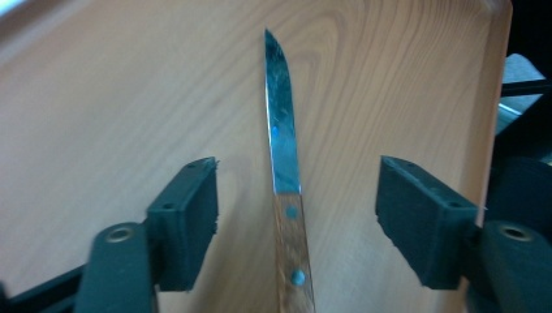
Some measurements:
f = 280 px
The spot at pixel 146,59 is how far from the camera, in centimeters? 16.0
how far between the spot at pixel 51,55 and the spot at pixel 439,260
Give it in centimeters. 19.7
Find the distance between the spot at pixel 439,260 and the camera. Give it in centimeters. 7.3
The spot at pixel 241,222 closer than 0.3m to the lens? yes
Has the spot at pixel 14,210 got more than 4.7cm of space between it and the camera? yes
